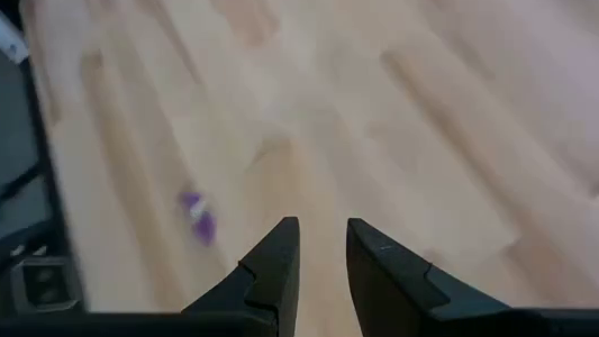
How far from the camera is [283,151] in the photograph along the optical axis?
0.919ft

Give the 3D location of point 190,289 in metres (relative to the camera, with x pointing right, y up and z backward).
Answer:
(-0.084, -0.093, -0.278)

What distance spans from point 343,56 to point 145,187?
202 millimetres

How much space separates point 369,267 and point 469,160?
0.173 m

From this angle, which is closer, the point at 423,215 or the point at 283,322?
the point at 283,322

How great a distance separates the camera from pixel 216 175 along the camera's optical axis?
0.975ft

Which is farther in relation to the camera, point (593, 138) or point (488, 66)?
point (488, 66)

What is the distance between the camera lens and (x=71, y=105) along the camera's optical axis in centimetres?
39.4

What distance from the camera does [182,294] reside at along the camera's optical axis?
0.915 ft

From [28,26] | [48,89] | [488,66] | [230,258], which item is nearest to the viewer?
[488,66]

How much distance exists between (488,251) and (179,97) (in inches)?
10.91

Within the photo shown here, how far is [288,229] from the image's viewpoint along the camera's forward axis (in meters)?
0.096

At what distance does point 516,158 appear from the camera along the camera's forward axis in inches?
8.65

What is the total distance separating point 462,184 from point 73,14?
1.548 feet

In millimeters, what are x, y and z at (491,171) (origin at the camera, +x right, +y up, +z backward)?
(117, -2, -223)

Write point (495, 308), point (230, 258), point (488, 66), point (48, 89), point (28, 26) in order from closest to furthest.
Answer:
point (495, 308) < point (488, 66) < point (230, 258) < point (48, 89) < point (28, 26)

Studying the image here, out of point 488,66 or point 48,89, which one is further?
point 48,89

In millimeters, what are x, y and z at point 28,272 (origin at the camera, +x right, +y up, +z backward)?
(-216, -83, -285)

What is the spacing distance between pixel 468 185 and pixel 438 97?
0.063m

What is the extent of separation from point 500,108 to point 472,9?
0.076 meters

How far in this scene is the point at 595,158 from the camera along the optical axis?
20.5cm

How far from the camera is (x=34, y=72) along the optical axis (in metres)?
0.437

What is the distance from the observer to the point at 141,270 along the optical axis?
30.0cm
